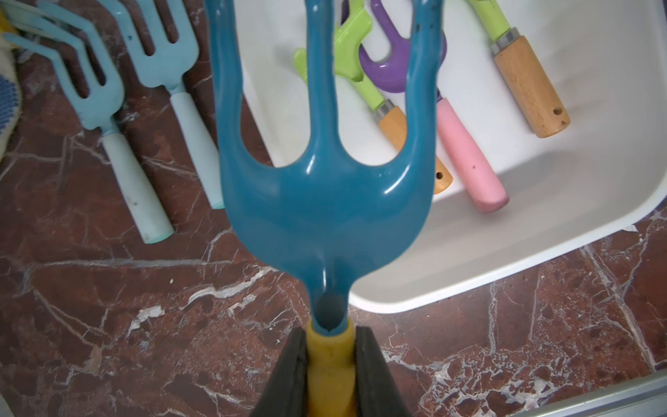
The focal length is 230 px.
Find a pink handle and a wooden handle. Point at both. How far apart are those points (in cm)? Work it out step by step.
Pink handle: pixel (487, 191), depth ≈ 19.9 cm
Wooden handle: pixel (517, 61), depth ≈ 18.9 cm
Offset in the image plane ≈ 10.0 cm
Depth offset = 19.9 − 18.9 = 1.0 cm
Total distance = √(offset in the image plane² + depth offset²) = √(10.0² + 1.0²) = 10.0 cm
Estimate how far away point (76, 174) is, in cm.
24.2
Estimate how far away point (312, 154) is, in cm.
7.2
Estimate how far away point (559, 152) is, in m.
0.209
